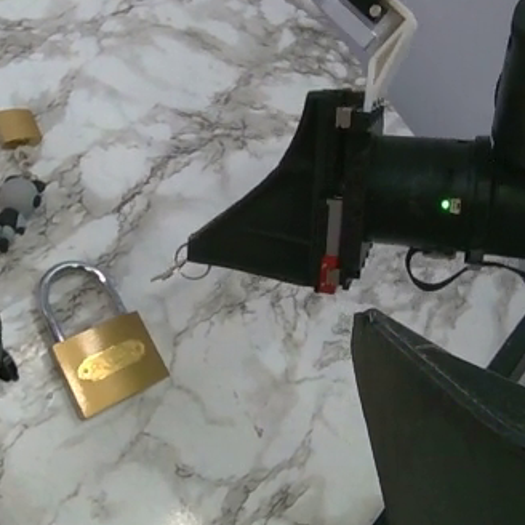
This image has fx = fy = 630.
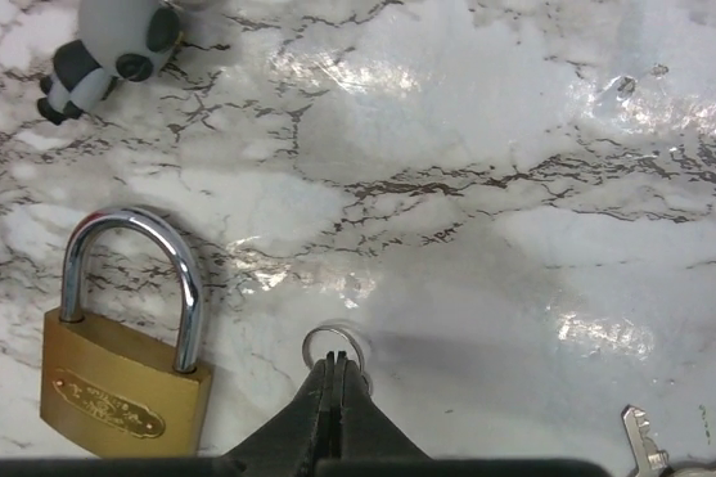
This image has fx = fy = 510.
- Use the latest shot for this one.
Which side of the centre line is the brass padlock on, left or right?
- Left.
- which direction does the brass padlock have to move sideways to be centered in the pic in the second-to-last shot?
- Right.
